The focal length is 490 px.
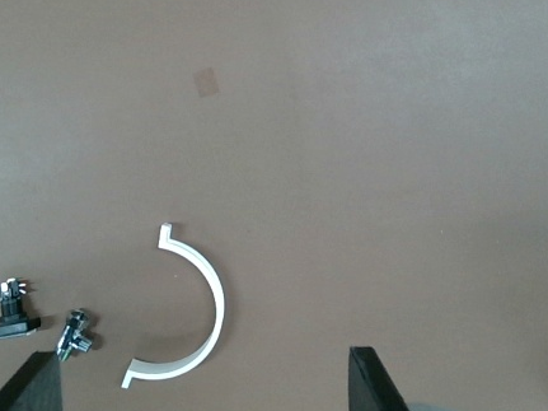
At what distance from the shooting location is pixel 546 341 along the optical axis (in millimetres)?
586

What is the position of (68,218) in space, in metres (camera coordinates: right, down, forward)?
(-0.238, 0.015, 0.555)

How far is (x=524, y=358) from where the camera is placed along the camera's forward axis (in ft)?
1.928

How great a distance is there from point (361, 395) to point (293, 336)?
452mm

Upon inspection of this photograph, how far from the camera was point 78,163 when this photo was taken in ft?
1.798

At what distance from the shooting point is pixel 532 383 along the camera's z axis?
0.591 m

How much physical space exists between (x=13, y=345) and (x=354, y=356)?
1.807 ft

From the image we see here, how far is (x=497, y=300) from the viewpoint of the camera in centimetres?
57.9

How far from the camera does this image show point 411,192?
563 mm

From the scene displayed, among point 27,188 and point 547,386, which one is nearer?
point 27,188

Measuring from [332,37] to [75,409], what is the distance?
0.524 m

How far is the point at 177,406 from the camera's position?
0.584 meters

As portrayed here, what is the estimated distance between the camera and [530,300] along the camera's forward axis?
0.580m

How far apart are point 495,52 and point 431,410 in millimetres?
409

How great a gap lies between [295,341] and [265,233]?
0.130 m

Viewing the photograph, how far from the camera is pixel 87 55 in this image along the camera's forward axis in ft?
1.753

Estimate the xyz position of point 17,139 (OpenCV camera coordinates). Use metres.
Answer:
(-0.296, -0.076, 0.543)

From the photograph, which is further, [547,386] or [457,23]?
[547,386]

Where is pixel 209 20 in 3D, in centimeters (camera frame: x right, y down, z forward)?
(-7.2, -20.6, 53.4)

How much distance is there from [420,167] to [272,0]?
24.7cm
